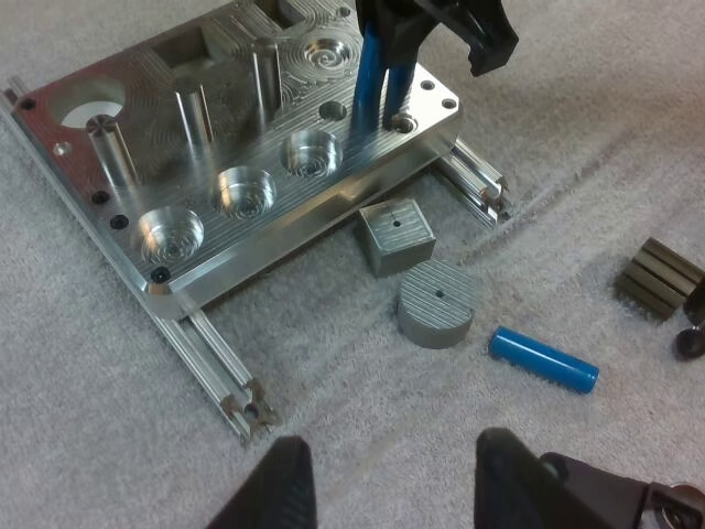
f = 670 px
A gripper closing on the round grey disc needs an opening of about 4.5 cm.
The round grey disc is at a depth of 39.5 cm.
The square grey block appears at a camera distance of 41.8 cm.
